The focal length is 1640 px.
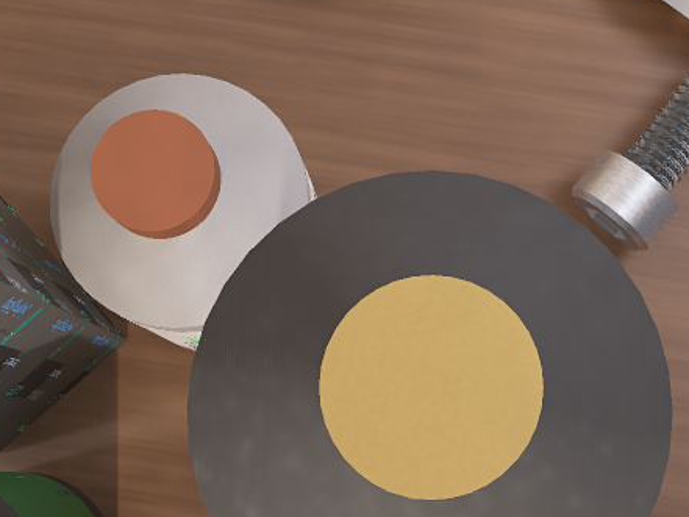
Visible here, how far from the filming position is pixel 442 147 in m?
0.54

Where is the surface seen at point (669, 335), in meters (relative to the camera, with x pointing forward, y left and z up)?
(0.529, -0.105, -0.025)

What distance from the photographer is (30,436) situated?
53.5cm

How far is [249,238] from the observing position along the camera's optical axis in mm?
427

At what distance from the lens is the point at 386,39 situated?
0.55 meters

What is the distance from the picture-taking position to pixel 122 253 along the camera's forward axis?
0.42 m

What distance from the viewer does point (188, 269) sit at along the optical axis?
424 mm

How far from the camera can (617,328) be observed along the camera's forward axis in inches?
11.07

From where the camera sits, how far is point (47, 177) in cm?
54.5

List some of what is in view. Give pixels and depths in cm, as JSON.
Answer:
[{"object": "bolt", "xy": [660, 156], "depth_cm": 51.2}, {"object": "bottle", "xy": [172, 197], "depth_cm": 40.0}]

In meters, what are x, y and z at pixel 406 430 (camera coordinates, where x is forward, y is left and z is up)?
(0.220, -0.008, -0.023)
